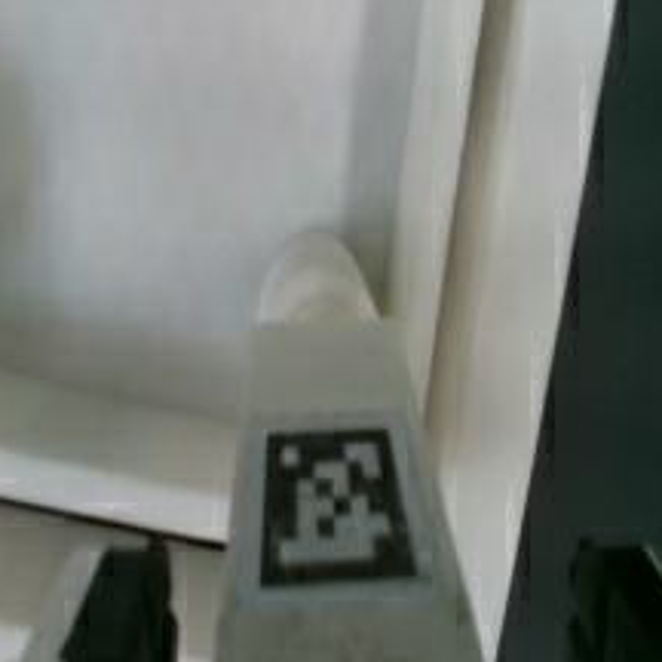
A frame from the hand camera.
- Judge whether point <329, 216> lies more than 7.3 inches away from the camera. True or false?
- False.
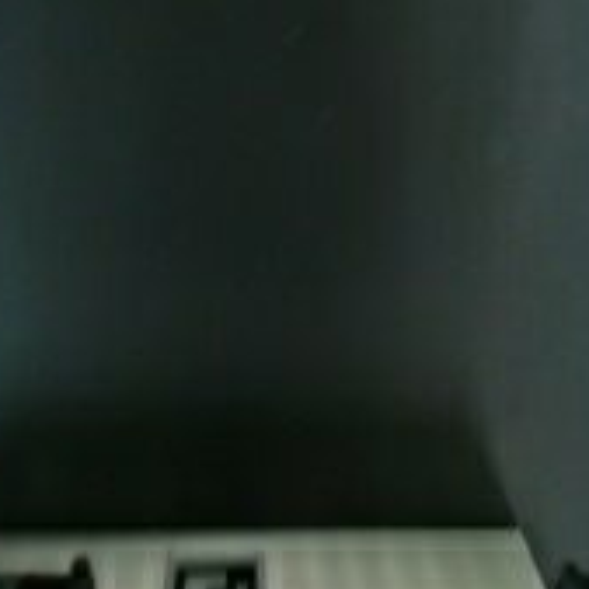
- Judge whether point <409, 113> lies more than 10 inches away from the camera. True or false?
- False.
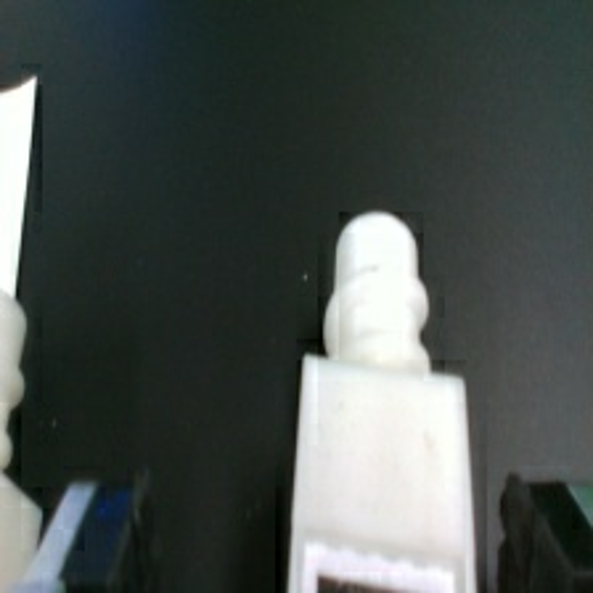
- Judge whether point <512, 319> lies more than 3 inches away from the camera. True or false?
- True.
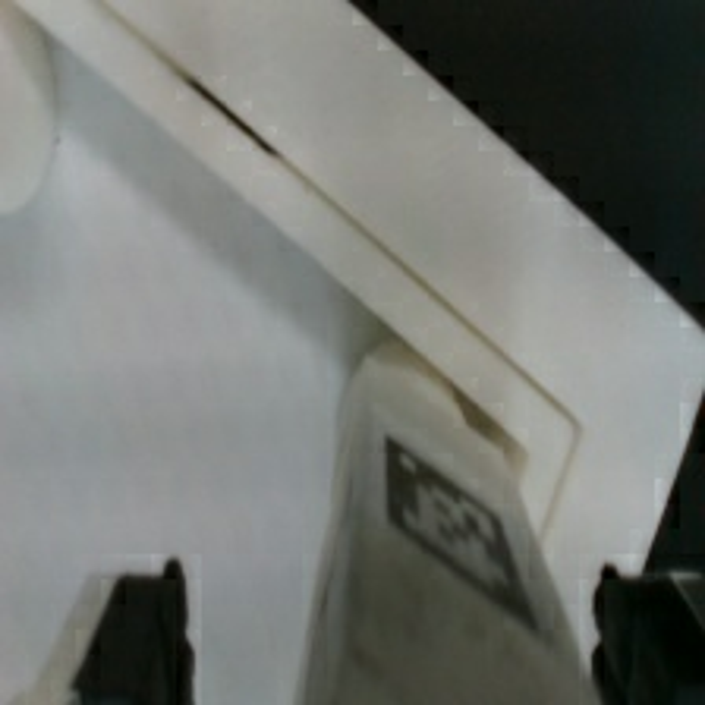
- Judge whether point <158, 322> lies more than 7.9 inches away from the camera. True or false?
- False.
